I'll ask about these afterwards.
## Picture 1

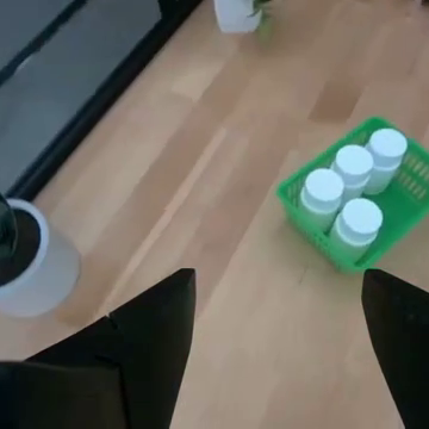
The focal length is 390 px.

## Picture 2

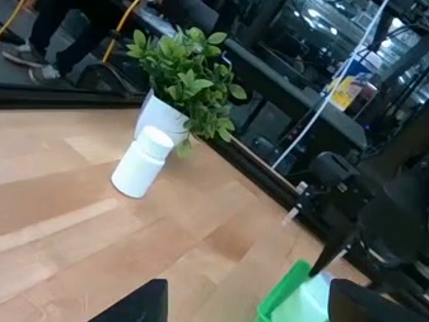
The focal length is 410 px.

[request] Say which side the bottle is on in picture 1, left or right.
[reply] right
